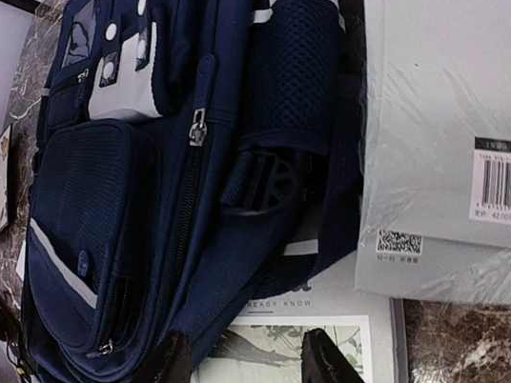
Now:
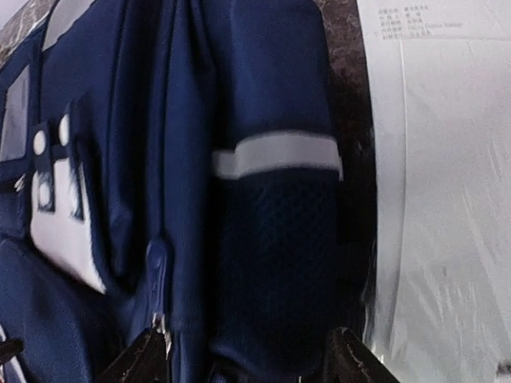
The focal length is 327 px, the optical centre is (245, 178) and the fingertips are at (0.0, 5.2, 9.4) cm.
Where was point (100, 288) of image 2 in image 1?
[152, 109]
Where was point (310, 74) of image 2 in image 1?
out of view
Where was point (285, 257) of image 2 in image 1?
[303, 46]
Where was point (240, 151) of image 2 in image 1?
out of view
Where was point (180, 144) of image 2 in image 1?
out of view
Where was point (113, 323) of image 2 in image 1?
[155, 143]
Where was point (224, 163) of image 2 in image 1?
[259, 16]
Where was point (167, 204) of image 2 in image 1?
[218, 33]
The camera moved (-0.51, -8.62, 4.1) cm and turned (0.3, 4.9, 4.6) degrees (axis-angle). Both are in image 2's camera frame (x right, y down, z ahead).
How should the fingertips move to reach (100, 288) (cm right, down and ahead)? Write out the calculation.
In image 1: (152, 109)
Lens distortion: too large to triangulate
Depth by eye ≈ 13.8 cm
Right of the camera ≈ -6.8 cm
Down from the camera ≈ 5.2 cm
Offset = (right, down, depth) - fingertips = (-6.8, 5.2, 13.8) - (0.0, 5.2, 9.4) = (-6.8, 0.0, 4.4) cm
Would closing now pinch that exact spot? no
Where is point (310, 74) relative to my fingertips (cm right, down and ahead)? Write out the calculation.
In image 1: out of view, so can't triangulate
Depth by eye ≈ 10.7 cm
Right of the camera ≈ 2.2 cm
Down from the camera ≈ -3.6 cm
Offset = (right, down, depth) - fingertips = (2.2, -3.6, 10.7) - (0.0, 5.2, 9.4) = (2.2, -8.8, 1.3) cm
Would closing now pinch that exact spot? no
